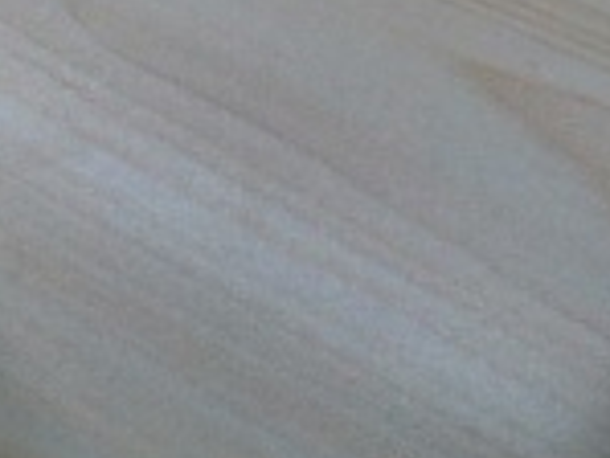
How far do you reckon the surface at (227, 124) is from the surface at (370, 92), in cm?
2.0
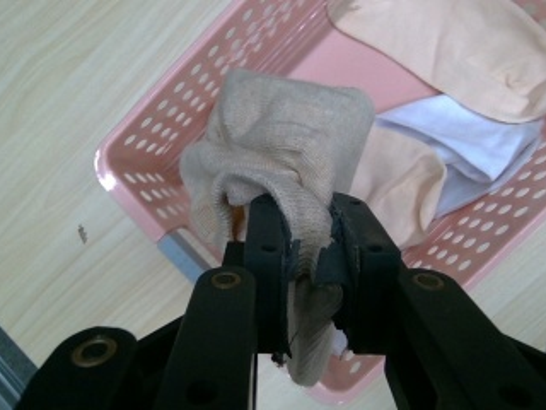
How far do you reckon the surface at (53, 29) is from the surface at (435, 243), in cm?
35.2
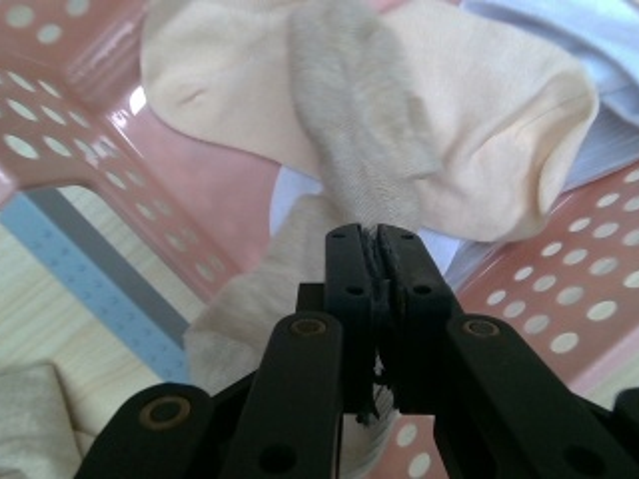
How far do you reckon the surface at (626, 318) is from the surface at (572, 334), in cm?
1.6
